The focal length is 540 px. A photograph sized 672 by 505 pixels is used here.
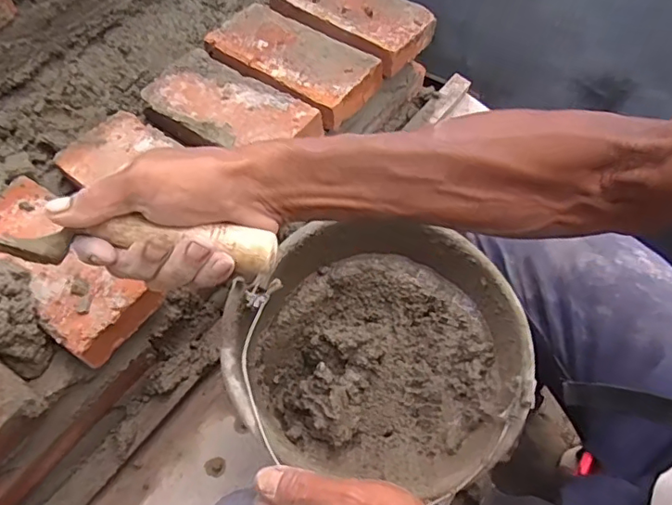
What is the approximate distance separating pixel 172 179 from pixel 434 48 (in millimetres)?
1507

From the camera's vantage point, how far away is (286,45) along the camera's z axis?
2.116ft

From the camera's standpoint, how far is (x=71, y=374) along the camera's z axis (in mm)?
462

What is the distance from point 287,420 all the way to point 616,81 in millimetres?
1245

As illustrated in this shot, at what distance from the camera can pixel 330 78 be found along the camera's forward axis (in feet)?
1.999

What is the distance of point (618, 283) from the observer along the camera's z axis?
0.510 m

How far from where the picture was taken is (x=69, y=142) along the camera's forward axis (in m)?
0.582

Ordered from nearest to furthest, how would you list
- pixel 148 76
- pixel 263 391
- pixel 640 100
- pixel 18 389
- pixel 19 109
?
pixel 18 389 < pixel 263 391 < pixel 19 109 < pixel 148 76 < pixel 640 100

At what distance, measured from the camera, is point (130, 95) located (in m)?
0.640

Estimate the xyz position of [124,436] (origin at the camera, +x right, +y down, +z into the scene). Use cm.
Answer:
(-20.3, 17.6, 51.3)

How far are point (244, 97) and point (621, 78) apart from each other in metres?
1.114

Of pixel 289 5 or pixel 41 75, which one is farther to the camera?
pixel 289 5

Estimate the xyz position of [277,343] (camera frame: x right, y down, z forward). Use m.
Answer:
(-0.055, 0.086, 0.511)

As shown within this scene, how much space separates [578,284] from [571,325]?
3.9 cm

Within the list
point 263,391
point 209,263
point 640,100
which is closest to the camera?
point 209,263

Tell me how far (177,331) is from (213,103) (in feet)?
0.819

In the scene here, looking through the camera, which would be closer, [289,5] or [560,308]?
[560,308]

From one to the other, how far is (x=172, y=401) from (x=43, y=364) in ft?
0.437

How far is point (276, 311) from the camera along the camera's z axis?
504 millimetres

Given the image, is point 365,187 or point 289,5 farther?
point 289,5

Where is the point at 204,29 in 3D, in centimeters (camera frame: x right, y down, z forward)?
(-17.3, -29.3, 71.1)

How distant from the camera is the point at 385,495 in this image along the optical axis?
34.4cm

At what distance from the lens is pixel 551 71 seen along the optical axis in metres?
1.495
